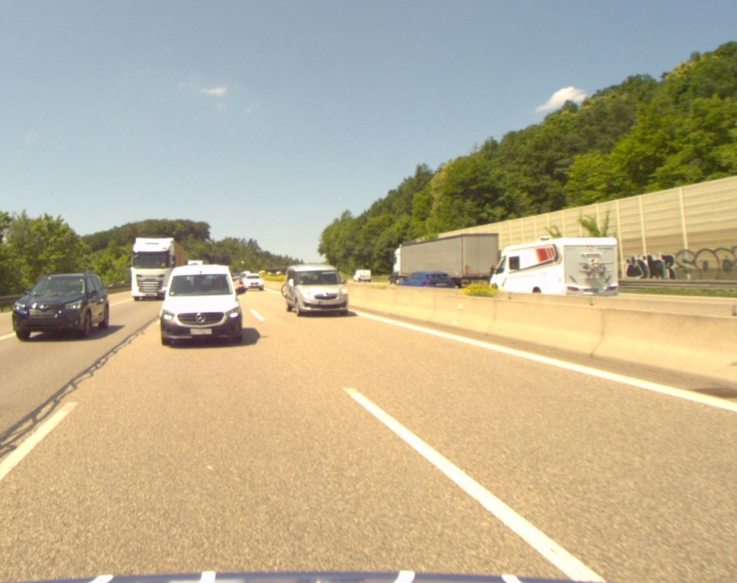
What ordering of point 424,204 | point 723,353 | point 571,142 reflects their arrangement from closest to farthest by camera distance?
1. point 723,353
2. point 424,204
3. point 571,142

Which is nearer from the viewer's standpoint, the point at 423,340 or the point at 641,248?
the point at 423,340

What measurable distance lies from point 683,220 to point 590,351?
102 ft

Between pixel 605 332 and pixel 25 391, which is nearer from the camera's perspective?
pixel 25 391

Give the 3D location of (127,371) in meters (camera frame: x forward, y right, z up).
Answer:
(9.59, -4.26, -1.41)

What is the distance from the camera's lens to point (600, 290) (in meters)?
24.1

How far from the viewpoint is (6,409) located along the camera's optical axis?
6.64 metres

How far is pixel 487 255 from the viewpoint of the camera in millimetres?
42347

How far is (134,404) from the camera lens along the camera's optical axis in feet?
23.4

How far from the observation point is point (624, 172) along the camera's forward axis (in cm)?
6099

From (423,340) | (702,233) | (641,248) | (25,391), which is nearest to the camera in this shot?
(25,391)

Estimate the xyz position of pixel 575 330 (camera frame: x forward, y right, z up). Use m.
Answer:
(11.40, 3.25, -0.65)

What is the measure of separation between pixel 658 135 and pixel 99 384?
5613 cm

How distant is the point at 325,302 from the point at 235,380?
12.2 m

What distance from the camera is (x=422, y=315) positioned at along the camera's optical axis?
1807 cm

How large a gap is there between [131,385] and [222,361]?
8.23ft

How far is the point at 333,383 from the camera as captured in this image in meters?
8.78

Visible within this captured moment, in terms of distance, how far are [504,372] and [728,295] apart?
2714 cm

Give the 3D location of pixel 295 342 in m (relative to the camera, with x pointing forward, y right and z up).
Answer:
(13.54, -1.83, -1.18)

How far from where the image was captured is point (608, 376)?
9.90 meters

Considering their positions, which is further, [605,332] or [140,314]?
[140,314]

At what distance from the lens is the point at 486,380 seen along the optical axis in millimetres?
9204

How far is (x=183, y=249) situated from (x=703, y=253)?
33098 millimetres
